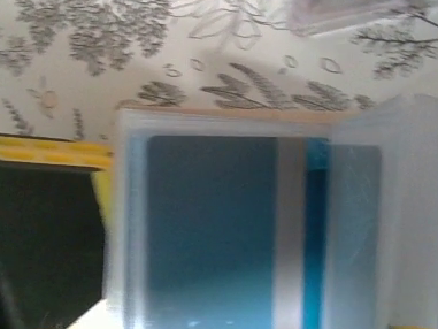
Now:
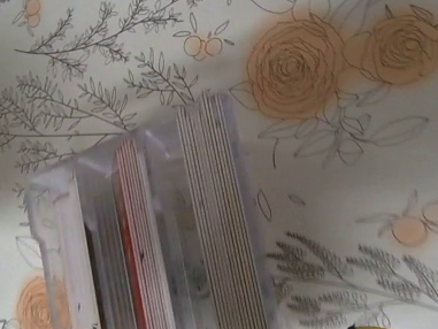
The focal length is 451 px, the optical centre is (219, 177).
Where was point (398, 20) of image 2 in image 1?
out of view
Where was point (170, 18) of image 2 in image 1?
out of view
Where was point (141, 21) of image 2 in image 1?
out of view
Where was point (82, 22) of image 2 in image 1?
out of view
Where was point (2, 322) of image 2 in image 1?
out of view
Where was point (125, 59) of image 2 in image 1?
out of view
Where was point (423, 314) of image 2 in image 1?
out of view
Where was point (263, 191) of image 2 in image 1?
out of view
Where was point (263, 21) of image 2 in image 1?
out of view
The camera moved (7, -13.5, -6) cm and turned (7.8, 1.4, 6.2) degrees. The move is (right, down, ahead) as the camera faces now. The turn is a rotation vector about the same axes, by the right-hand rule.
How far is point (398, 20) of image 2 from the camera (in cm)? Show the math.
In image 1: out of view, so can't triangulate
Depth by eye ≈ 16.7 cm
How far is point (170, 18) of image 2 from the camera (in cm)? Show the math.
In image 1: out of view, so can't triangulate
Depth by eye ≈ 20.8 cm
